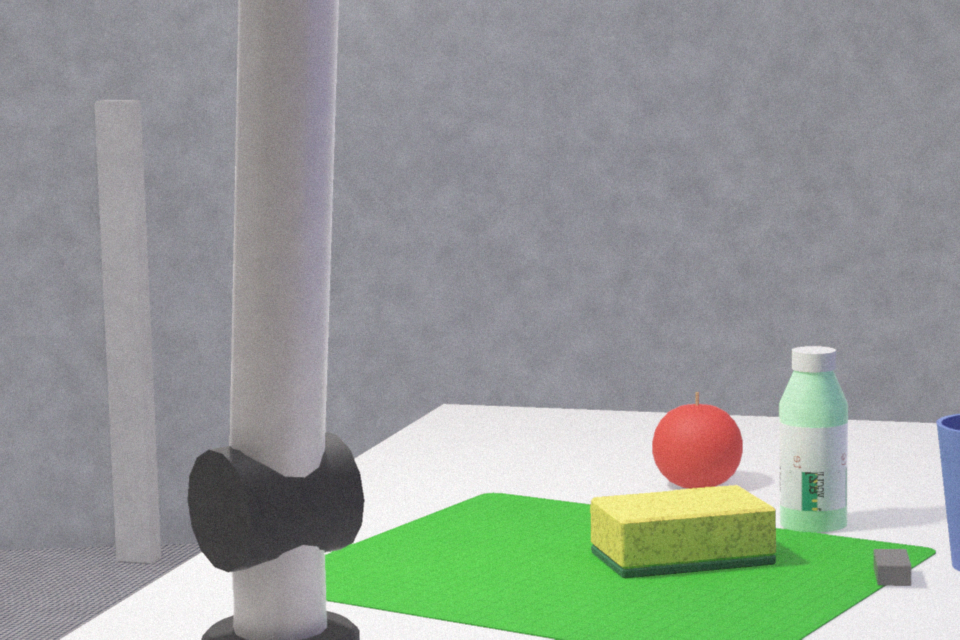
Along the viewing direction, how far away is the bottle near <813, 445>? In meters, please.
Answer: 1.49 meters
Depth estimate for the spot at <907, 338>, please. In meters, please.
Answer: 4.93 meters
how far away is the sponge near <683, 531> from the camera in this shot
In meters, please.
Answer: 1.40 meters
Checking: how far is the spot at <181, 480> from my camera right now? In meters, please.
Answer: 4.88 meters
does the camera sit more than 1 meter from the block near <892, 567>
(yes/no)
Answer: yes
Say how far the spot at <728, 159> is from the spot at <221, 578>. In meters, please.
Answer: 3.54 meters
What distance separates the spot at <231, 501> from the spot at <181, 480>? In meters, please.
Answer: 3.79 meters
